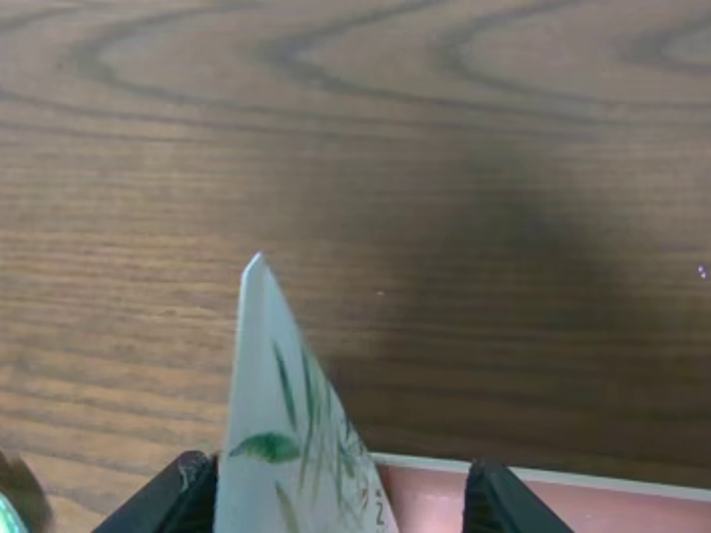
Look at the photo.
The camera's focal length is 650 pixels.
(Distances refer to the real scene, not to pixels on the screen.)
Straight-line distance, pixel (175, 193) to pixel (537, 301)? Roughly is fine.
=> 183 millimeters
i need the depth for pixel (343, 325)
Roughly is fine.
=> 295 millimeters
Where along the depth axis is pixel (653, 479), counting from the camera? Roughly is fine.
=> 265 millimeters
